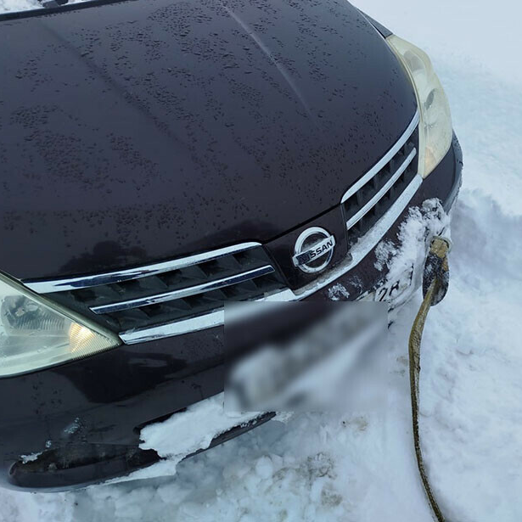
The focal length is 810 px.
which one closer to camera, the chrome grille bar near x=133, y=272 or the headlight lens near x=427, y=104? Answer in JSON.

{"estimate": "chrome grille bar"}

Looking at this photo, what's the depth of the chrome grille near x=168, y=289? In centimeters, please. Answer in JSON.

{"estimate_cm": 151.6}

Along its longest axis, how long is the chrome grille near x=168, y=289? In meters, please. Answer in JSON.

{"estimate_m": 0.465}

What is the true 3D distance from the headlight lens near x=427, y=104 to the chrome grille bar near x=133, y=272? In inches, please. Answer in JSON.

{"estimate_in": 38.7}

